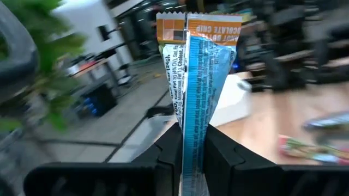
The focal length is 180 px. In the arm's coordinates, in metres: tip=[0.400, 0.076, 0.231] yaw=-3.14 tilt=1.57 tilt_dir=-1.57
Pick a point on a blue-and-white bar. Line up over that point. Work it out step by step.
Blue-and-white bar: at (199, 71)
Where the gripper would land: (192, 130)
Error right in the picture ≈ 0.013 m
Error up in the picture ≈ -0.018 m (measured parallel to the ground, though from here the point appears above the landing spot)
Picture right, in the arm's axes = (cos(yaw), sin(yaw)) = (cos(-3.14), sin(-3.14)) = (-1.000, -0.002)
Picture up, in the arm's axes = (-sin(yaw), cos(yaw)) = (0.002, -1.000)
Move = error right * picture right + error up * picture up = 0.013 * (-1.000, -0.002) + (-0.018) * (0.002, -1.000) = (-0.013, 0.018) m
Target = tip + move = (0.400, 0.076) + (-0.013, 0.018) = (0.387, 0.094) m
Distance to move = sqrt((-0.013)^2 + 0.018^2) = 0.022 m
Lined up to begin with (within 0.02 m)? 0.022 >= 0.02, so no
